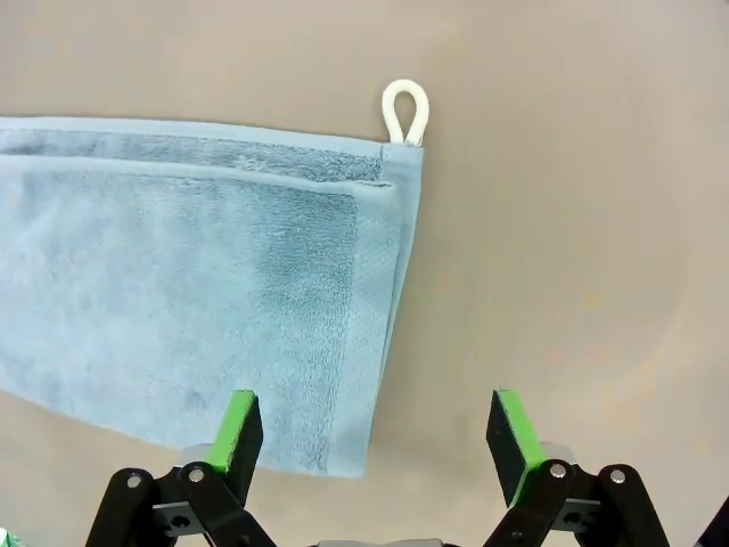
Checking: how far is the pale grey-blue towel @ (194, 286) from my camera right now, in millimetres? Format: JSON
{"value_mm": 196}

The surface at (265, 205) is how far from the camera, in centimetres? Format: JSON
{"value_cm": 18.7}

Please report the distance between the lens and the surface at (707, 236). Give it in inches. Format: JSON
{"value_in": 7.9}

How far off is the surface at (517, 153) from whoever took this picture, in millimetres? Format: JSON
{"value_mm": 186}

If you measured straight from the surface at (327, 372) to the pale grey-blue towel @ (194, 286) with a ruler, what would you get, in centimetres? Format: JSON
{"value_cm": 8.1}

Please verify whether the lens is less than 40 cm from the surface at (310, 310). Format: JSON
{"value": true}

